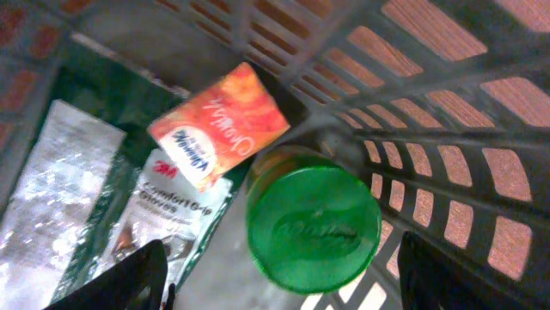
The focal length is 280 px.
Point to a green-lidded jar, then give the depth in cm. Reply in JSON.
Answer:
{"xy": [314, 226], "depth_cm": 11.9}

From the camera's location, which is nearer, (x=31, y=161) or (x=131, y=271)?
(x=131, y=271)

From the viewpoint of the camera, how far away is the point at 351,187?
11.9 cm

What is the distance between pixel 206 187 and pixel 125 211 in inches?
2.21

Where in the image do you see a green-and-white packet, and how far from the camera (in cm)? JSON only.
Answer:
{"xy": [172, 207], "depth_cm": 17.0}

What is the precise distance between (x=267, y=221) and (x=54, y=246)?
0.14m

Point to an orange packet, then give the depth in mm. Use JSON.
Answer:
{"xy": [218, 125], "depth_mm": 151}

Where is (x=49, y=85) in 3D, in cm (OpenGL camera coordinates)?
(-13.1, 4.0, -15.9)

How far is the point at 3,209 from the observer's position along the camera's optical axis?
0.16 metres

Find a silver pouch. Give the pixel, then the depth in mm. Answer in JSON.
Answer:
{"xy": [51, 198], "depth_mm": 164}

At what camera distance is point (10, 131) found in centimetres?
15.9

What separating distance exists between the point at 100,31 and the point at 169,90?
52mm

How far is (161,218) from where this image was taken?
170 millimetres

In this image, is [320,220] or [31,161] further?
[31,161]

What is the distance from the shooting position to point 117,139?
16.3 cm

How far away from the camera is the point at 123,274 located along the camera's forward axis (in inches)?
2.76

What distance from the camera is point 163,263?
95 mm

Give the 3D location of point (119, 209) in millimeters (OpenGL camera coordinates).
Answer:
(-95, -32, -167)

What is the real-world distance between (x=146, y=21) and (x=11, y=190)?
12.7 centimetres

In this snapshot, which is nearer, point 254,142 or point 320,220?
point 320,220

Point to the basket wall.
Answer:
(430, 112)

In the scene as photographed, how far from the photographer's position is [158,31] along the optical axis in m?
0.17
